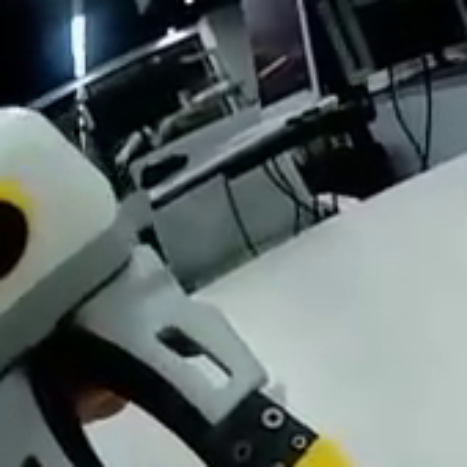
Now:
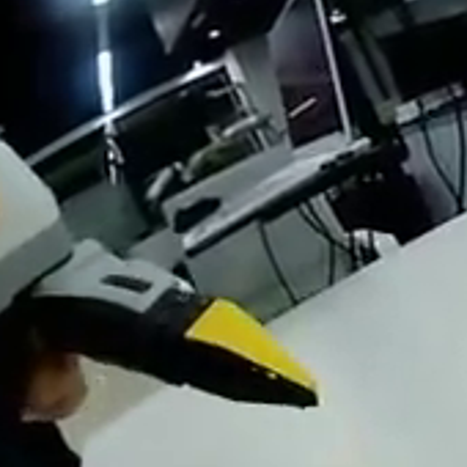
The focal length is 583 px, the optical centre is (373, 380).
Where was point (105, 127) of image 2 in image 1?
[76, 92]
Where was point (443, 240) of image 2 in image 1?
[408, 194]
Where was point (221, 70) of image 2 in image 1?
[194, 36]
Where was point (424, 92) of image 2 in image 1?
[397, 61]
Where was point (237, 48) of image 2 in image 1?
[211, 14]
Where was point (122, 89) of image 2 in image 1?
[94, 53]
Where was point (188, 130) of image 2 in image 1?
[159, 95]
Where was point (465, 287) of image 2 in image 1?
[424, 235]
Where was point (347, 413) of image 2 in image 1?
[301, 350]
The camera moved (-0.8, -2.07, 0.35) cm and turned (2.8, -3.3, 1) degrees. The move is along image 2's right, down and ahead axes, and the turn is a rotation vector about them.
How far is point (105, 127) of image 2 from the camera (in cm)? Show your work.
In image 1: (76, 92)
Lens distortion: too large to triangulate
Depth ≈ 442.1 cm
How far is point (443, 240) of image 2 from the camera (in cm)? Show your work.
In image 1: (408, 194)
Lens distortion: too large to triangulate
Depth ≈ 58.9 cm
